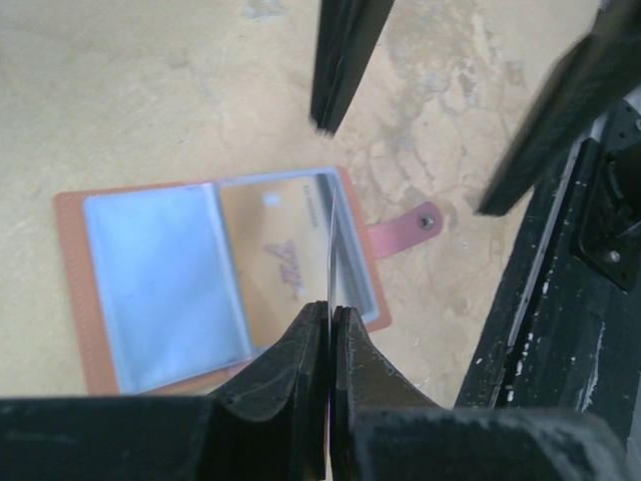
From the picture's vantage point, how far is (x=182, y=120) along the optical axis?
24.8cm

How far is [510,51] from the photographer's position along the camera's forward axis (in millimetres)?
380

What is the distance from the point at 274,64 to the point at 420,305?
181 millimetres

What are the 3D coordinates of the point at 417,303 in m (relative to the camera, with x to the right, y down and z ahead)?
(0.063, 0.040, 0.274)

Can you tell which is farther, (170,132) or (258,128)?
(258,128)

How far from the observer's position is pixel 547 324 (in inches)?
12.02

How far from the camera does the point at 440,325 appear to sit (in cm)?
27.5

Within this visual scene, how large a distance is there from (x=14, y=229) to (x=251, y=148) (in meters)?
0.122

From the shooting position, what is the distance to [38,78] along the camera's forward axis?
22.7cm

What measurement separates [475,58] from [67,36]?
0.968ft

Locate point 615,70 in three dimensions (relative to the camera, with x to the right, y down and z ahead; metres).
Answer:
(0.063, -0.036, 0.086)

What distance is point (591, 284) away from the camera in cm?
33.2

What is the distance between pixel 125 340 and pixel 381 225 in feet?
0.507

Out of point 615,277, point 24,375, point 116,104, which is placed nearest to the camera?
point 24,375

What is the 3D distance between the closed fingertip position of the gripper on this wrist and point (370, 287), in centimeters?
10.1

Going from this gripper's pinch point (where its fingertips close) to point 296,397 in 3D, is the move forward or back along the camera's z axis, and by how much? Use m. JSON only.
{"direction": "back", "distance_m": 0.075}

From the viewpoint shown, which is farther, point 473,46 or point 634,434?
point 473,46

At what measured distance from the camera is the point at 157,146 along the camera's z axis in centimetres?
23.9

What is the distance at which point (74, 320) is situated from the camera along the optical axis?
0.668 ft

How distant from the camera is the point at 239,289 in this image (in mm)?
222

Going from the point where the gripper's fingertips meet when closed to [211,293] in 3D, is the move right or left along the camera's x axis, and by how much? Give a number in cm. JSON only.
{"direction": "left", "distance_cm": 5.8}

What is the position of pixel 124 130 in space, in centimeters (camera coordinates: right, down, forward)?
(-10.3, -5.8, 23.5)

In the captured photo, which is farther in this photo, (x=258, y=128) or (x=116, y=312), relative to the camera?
(x=258, y=128)

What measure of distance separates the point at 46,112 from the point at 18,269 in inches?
3.11

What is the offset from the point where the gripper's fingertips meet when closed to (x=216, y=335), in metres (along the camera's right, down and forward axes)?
(-0.055, 0.021, 0.066)

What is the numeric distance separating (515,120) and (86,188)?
1.059 feet

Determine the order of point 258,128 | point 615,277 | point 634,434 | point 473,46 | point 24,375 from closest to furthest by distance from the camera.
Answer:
point 24,375, point 258,128, point 634,434, point 615,277, point 473,46
